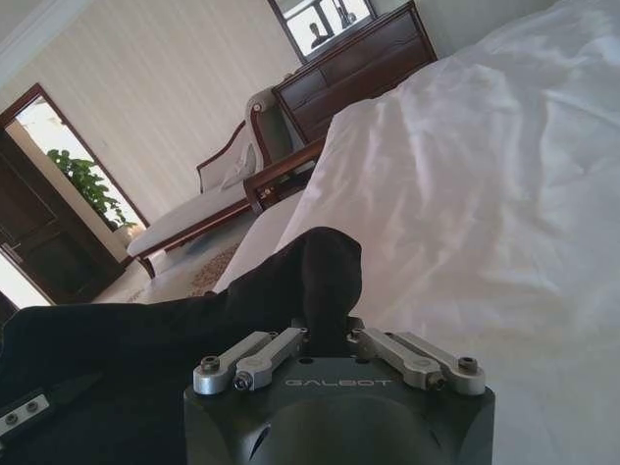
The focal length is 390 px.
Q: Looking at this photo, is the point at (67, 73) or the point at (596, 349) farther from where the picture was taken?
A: The point at (67, 73).
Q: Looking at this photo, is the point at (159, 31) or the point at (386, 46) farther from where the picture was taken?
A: The point at (159, 31).
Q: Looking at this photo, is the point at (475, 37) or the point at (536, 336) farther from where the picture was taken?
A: The point at (475, 37).
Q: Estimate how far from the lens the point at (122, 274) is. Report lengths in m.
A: 4.56m.
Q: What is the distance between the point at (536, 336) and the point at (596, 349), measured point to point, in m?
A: 0.03m.
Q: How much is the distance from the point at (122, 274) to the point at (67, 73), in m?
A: 2.22m.
